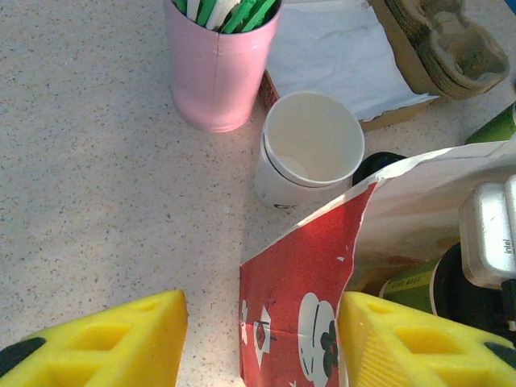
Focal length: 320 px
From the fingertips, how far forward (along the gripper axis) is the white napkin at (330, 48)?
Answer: 40.6 centimetres.
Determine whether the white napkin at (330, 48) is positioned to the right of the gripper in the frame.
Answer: Yes.
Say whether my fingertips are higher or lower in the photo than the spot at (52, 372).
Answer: Higher.
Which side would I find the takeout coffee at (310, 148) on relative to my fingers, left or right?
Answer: Right.
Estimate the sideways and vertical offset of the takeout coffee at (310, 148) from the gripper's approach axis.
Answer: 5.0 centimetres to the right, 3.7 centimetres down.
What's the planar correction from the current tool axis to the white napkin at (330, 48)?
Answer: 9.1 centimetres to the right, 5.5 centimetres up.
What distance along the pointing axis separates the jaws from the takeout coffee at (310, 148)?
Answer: 25.2 centimetres.
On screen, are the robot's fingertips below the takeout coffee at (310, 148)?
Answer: Yes.
